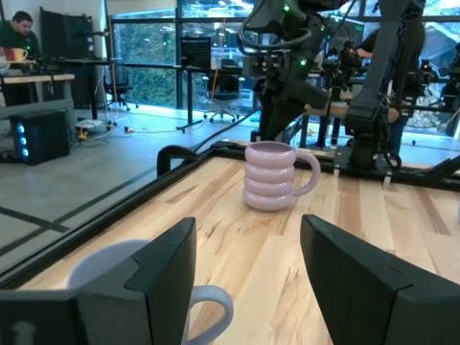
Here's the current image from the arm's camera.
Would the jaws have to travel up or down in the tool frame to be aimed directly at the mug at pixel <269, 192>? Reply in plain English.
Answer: To aim directly at the mug at pixel <269, 192>, the end effector must shift, in its own frame, down.
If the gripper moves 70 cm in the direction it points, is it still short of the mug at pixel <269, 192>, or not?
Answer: No
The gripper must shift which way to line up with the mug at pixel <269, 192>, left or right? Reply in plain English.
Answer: The mug at pixel <269, 192> lies to the gripper's right.
